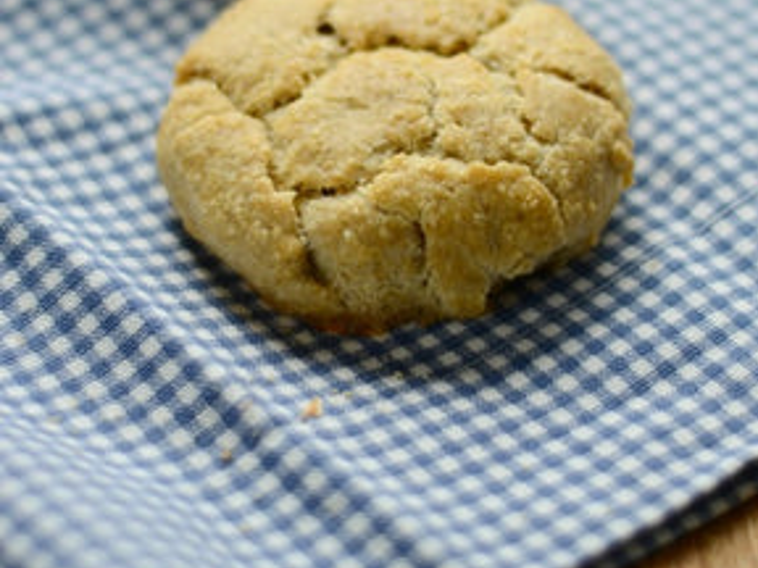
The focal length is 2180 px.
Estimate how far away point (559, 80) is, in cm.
39.8
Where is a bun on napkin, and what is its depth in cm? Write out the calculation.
Position in the image: (396, 138)
Opposite edges: (159, 148), (627, 132)
Span in the image = √((627 − 159)² + (148 − 132)²) = 468 px
Physical span ≈ 8.3 cm
Distance from the camera = focal length × physical span ÷ span in the image = 2180 × 8.3 ÷ 468 = 38.7 cm
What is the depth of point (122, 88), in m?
0.429
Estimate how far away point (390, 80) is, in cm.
39.1
